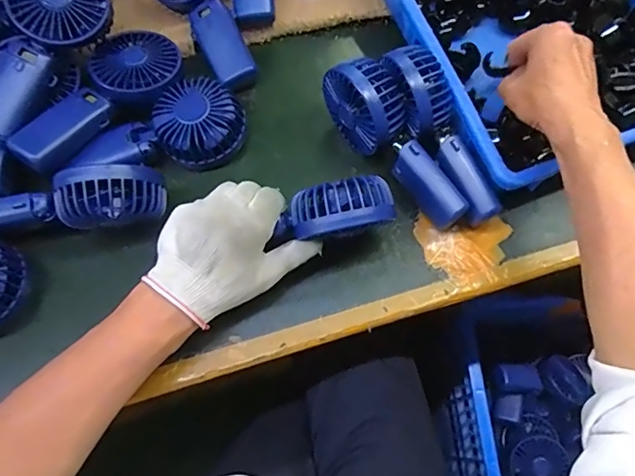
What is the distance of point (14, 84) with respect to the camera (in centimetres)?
46.7

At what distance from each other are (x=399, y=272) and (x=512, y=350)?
1.393 feet

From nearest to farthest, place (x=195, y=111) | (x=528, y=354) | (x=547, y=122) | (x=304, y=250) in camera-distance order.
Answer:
1. (x=547, y=122)
2. (x=304, y=250)
3. (x=195, y=111)
4. (x=528, y=354)

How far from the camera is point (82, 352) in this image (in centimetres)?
38.1

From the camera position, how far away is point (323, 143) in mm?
531

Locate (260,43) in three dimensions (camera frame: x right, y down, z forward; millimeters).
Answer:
(-62, -218, 551)

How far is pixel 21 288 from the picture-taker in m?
0.461

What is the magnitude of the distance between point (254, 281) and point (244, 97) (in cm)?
22.4

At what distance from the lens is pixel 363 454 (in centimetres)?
50.1

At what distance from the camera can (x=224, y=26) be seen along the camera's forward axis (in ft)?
1.692

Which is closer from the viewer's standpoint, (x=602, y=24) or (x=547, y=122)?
(x=547, y=122)

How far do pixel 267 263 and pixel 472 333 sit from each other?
48.4 cm

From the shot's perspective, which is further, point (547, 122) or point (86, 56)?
point (86, 56)

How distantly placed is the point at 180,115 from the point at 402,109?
0.691 ft

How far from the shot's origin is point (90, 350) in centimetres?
38.0

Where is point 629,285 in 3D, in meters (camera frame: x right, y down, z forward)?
(0.195, 0.030, 0.297)

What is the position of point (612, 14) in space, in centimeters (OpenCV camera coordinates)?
(30.2, -22.9, 48.3)

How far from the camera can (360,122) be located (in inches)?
17.97

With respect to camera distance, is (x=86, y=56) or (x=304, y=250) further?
(x=86, y=56)

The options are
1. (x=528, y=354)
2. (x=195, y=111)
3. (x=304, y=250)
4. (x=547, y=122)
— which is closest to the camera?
(x=547, y=122)

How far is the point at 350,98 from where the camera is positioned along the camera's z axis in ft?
1.479

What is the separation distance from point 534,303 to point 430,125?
1.395ft

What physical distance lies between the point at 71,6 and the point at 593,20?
0.513 m
